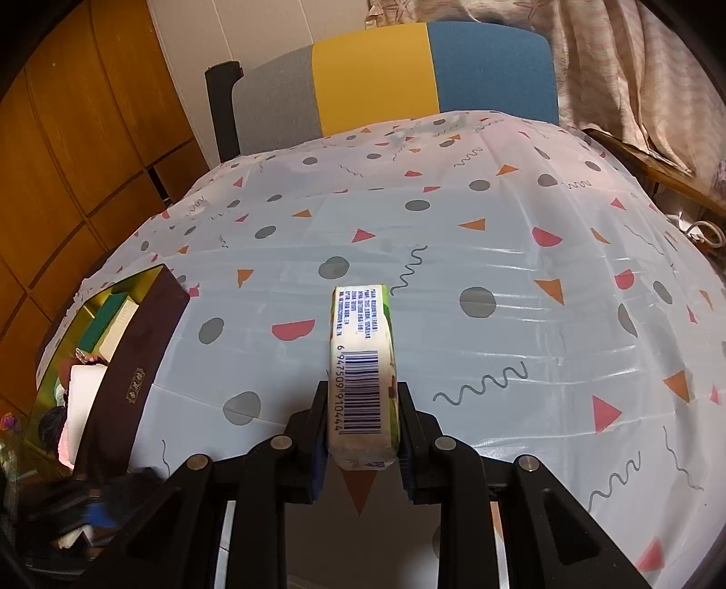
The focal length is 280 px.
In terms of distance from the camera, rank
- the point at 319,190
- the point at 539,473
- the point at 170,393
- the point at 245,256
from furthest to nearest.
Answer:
the point at 319,190 → the point at 245,256 → the point at 170,393 → the point at 539,473

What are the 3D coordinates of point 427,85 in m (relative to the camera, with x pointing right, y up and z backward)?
(0.188, 0.657, -0.574)

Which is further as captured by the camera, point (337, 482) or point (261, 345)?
point (261, 345)

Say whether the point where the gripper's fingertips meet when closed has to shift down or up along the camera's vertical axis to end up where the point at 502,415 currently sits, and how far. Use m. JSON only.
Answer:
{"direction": "down", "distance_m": 0.025}

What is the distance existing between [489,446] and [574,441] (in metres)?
0.059

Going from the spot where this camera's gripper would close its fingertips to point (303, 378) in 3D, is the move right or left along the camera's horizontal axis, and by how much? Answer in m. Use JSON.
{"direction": "left", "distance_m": 0.042}

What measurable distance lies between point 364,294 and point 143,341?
8.78 inches

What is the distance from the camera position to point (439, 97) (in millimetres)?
589

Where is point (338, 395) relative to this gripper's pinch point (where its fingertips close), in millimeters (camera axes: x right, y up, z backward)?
(-9, 10, 39)

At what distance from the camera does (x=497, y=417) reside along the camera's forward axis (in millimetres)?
149

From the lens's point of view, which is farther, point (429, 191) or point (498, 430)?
point (429, 191)

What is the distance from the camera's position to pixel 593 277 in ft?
0.593

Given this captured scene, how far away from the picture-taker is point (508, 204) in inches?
10.93

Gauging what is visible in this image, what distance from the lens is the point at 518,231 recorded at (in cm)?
24.8

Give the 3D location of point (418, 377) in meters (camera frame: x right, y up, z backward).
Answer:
(0.038, -0.040, -0.180)

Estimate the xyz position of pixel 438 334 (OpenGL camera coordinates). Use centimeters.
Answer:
(5.6, -1.3, -19.8)

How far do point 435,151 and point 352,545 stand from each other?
1.782 feet

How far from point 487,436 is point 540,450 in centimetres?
3.7

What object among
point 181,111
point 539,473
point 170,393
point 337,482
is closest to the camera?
point 539,473

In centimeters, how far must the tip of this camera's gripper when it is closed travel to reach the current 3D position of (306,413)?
4.1

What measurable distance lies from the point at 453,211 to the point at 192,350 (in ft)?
1.036

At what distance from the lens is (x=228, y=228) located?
393 mm

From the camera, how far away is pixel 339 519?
127mm

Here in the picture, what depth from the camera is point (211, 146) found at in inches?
45.38

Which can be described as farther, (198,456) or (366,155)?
(366,155)

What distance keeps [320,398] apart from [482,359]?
0.126 m

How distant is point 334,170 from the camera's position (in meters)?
0.487
